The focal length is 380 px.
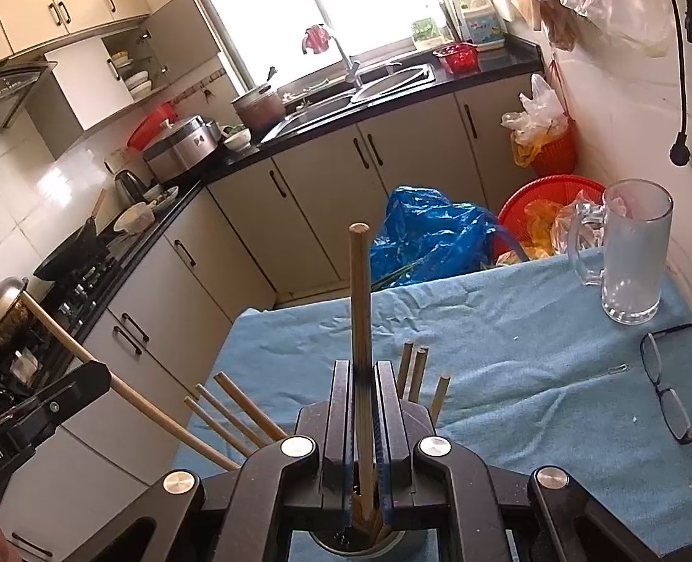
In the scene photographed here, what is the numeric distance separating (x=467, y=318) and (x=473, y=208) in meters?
0.36

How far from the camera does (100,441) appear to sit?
2.799 ft

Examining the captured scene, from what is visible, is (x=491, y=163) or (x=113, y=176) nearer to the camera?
(x=491, y=163)

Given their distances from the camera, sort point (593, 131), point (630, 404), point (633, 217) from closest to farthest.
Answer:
point (630, 404) < point (633, 217) < point (593, 131)

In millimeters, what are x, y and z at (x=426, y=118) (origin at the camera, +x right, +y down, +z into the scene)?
(282, -570, 1223)

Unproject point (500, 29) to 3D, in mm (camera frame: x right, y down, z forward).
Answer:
(648, -1060, 1244)

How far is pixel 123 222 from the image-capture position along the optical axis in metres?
1.41

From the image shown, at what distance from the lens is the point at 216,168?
1.52 meters

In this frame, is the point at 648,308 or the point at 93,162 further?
the point at 93,162

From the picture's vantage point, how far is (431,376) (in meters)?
0.43

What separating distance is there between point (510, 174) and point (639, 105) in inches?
32.05

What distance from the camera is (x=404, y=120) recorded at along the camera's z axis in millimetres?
1243

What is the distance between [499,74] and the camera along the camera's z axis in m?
1.06

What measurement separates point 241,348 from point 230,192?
3.644ft

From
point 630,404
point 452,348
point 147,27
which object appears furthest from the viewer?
point 147,27

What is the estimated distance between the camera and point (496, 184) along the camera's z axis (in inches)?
52.51

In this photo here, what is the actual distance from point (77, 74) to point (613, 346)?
190.8cm

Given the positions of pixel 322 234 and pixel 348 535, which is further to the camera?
pixel 322 234

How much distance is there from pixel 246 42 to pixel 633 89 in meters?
1.81

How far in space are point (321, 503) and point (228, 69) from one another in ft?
6.79

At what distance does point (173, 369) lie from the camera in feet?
3.95

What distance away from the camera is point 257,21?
5.168 ft

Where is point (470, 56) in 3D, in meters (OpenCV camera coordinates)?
(0.437, -0.796, 1.125)
